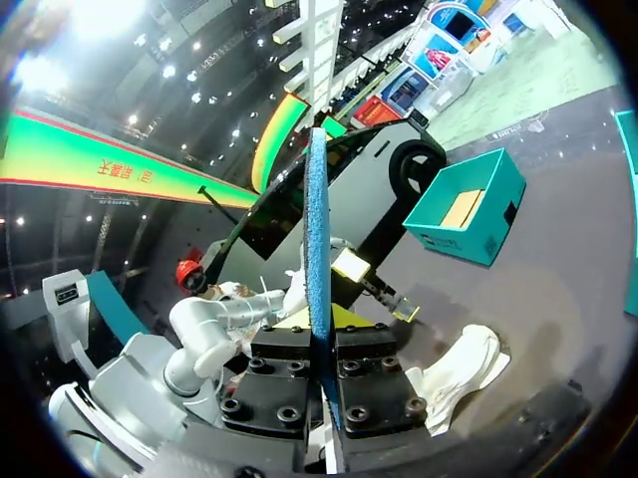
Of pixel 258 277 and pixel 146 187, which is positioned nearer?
pixel 258 277

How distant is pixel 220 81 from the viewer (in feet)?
14.217

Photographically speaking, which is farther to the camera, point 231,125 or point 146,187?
point 231,125

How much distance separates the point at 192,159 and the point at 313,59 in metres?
5.248

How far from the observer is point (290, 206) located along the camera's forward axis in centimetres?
275.9

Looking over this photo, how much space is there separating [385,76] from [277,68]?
159.15 inches

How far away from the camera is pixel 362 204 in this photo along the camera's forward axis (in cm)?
269.1

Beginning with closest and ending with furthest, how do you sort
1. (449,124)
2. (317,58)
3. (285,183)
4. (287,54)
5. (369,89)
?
(285,183)
(449,124)
(287,54)
(317,58)
(369,89)

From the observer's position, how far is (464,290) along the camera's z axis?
44.0 centimetres

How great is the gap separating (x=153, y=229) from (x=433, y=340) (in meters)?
8.066

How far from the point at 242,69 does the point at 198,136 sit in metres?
2.419

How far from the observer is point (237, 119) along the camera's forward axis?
575.1 centimetres

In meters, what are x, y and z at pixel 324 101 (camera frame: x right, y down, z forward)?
(0.024, -4.622, 6.615)

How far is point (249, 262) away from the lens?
2.752m

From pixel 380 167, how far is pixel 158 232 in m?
7.454

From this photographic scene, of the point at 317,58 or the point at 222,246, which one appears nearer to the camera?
the point at 222,246

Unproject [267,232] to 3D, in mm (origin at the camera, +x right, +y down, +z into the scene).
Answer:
(-750, 39, 2762)

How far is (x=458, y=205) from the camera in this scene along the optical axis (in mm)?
714

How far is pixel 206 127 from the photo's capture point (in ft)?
16.759

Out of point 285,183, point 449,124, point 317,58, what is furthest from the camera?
point 317,58

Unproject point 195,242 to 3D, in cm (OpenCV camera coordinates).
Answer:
(-428.3, 43.4, 616.5)

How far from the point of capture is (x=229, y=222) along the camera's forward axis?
20.782ft

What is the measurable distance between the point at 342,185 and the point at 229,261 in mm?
1857
